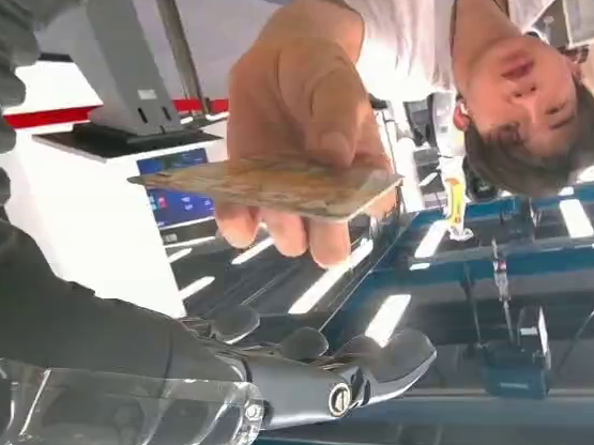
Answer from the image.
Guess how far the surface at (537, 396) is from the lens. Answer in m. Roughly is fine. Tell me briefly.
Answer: Roughly 1.9 m.
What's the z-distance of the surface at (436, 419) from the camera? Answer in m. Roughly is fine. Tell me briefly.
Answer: I'd say 2.3 m.
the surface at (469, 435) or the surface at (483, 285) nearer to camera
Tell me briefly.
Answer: The surface at (469, 435) is nearer.
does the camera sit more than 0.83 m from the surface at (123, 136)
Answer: Yes.
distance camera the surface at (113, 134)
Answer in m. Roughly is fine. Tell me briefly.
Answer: Depth: 1.4 m.
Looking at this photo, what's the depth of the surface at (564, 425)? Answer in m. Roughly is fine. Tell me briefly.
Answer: The camera is 2.0 m from the surface at (564, 425).
